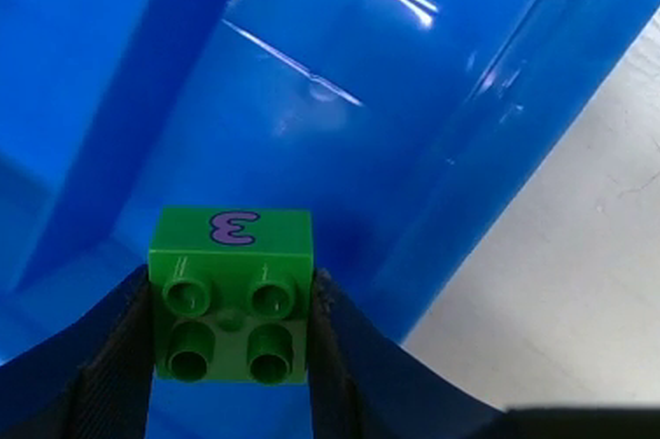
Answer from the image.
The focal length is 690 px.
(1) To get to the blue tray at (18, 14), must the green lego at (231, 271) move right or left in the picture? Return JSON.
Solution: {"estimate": "left"}
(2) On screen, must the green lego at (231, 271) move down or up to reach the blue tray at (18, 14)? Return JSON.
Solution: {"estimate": "up"}
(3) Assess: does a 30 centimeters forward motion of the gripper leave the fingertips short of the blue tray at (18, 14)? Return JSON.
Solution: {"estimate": false}
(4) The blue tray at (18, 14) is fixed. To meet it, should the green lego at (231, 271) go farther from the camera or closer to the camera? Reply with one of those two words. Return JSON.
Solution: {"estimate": "farther"}
